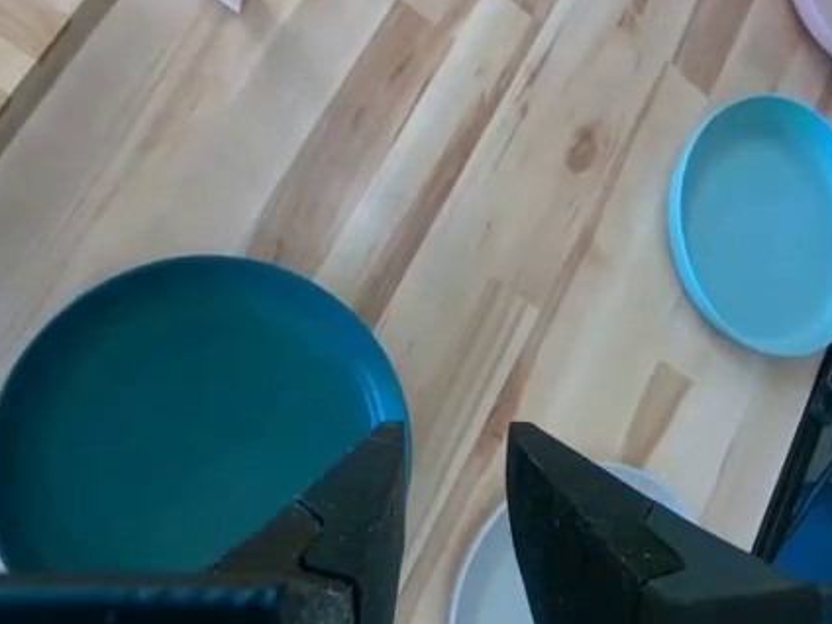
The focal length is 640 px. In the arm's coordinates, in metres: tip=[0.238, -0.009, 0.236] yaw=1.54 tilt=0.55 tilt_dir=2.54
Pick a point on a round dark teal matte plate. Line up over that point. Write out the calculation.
Round dark teal matte plate: at (195, 391)
Spot straight below the gripper: (283, 423)
Error right in the image ≈ -0.046 m
Error up in the image ≈ 0.017 m
Image right, in the arm's axes = (cos(yaw), sin(yaw)) = (cos(1.54), sin(1.54)) = (0.031, 1.000)
Image up, in the arm's axes = (-sin(yaw), cos(yaw)) = (-1.000, 0.031)
Move = error right · image right + error up · image up = -0.046 · (0.031, 1.000) + 0.017 · (-1.000, 0.031) = (-0.018, -0.045) m
Target = tip + move = (0.238, -0.009) + (-0.018, -0.045) = (0.220, -0.054) m
Length of the move = √((-0.018)² + (-0.045)²) = 0.048 m
Already lined up (within 0.02 m)? 0.048 ≥ 0.02, so no
